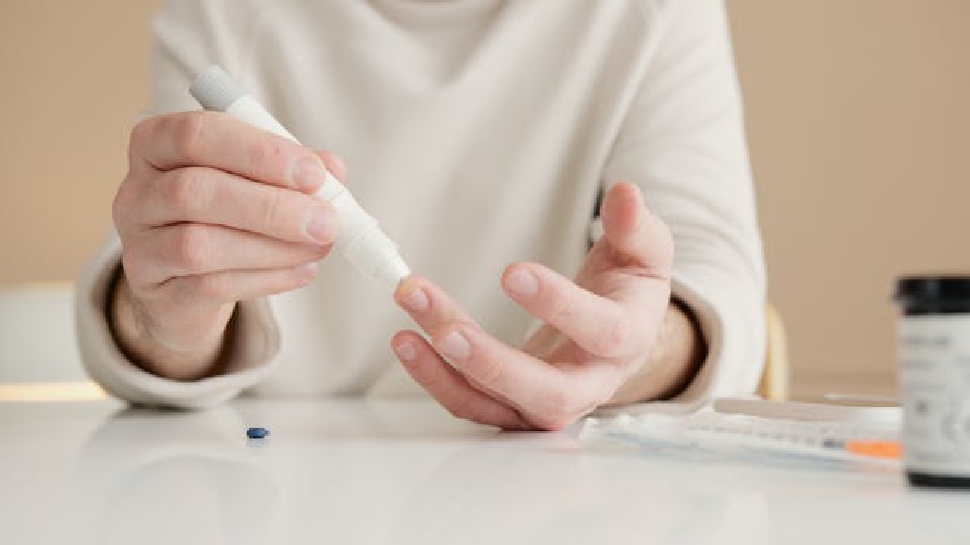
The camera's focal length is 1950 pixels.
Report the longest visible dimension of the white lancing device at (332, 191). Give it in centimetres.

10.6

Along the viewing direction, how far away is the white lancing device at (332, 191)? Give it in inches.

28.3

